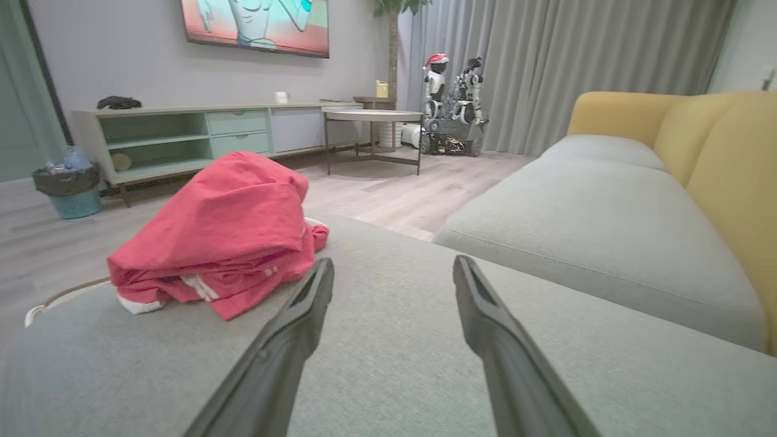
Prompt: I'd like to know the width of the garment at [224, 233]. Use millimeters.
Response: 152

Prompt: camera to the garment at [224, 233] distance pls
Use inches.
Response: 11.7

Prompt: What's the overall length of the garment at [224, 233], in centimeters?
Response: 24.6

